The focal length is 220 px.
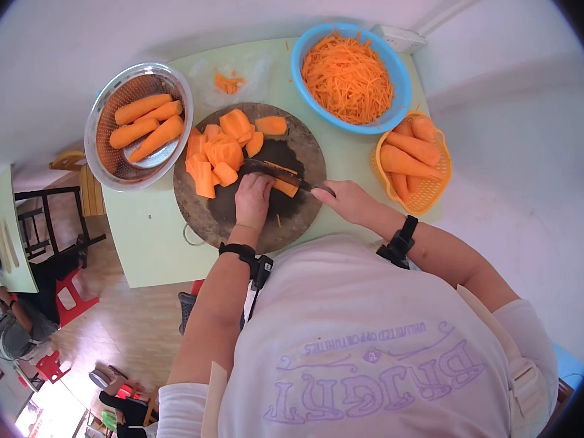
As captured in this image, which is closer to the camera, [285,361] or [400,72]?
[285,361]

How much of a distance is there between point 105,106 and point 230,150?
363 mm

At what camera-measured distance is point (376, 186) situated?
0.563 meters

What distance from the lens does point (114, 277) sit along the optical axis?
116.7cm

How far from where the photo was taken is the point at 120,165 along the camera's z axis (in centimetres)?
42.2

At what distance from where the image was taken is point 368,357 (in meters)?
0.154

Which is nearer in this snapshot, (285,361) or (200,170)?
(285,361)

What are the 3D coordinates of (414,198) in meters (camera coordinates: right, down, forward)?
(0.336, -0.054, 0.545)

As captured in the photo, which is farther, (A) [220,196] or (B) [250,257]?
(A) [220,196]

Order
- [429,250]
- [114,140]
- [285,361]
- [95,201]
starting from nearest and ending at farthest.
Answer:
[285,361] → [429,250] → [114,140] → [95,201]

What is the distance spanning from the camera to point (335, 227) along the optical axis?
539 millimetres

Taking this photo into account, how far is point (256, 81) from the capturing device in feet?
1.435

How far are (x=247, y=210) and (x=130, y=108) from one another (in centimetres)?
39.7

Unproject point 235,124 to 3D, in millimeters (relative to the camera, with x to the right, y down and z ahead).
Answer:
(-119, -201, 437)

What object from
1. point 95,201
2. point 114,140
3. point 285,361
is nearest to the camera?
point 285,361

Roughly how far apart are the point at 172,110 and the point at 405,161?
21.57 inches

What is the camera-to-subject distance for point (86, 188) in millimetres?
789

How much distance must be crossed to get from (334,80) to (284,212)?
0.314 m

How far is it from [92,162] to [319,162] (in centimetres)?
53.6

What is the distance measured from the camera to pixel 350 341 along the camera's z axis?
17.2 centimetres

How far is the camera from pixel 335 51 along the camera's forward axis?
387mm

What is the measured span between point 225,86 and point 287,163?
24.8cm

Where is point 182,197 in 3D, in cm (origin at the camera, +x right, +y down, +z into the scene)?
(-24.6, -4.7, 45.8)
